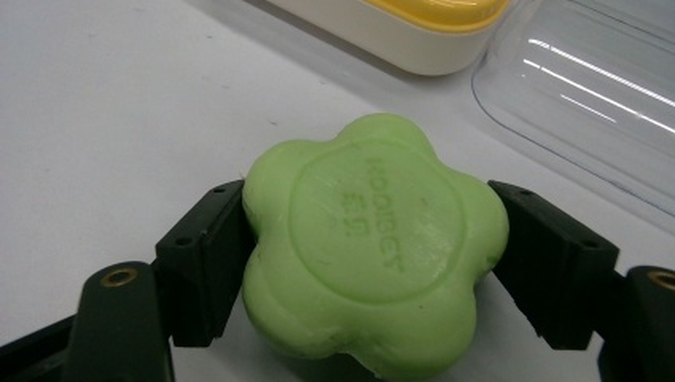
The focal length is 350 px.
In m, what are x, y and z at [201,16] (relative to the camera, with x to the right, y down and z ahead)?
(-0.059, -0.076, 0.150)

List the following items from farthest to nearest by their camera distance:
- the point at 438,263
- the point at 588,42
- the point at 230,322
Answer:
the point at 588,42 > the point at 230,322 > the point at 438,263

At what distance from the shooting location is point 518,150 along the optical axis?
12.8cm

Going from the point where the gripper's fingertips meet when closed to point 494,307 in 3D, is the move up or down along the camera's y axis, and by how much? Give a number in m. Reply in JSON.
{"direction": "down", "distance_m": 0.028}

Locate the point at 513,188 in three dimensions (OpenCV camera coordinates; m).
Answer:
(0.045, -0.001, 0.088)

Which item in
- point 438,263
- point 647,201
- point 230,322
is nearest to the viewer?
point 438,263

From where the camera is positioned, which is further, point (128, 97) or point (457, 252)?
point (128, 97)

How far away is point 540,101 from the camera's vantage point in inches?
5.47

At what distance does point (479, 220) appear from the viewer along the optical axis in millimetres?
70

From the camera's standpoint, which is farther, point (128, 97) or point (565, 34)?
point (565, 34)

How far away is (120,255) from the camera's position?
10.3 cm

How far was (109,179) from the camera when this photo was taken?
0.372 ft

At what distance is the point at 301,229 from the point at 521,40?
0.146 metres

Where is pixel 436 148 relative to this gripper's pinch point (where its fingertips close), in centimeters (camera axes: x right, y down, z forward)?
(2.8, -2.2, 1.4)

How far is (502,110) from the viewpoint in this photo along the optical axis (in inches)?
5.34

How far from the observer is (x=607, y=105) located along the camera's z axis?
14.0cm

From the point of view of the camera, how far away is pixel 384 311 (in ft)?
0.205

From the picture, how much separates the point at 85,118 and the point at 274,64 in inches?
2.83

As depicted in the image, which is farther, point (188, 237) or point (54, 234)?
point (54, 234)

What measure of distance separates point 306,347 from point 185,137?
0.090 m

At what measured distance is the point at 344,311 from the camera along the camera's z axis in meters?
0.063

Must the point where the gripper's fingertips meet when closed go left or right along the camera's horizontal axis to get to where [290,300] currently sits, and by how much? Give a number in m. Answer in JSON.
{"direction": "left", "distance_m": 0.017}

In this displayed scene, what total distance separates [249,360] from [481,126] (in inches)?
4.44

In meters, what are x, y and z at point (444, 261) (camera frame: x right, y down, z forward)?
(0.020, 0.013, 0.065)

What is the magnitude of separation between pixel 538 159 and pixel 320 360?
10.3 cm

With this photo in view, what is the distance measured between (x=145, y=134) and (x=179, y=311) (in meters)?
0.080

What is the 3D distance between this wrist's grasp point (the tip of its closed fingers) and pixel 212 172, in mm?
53
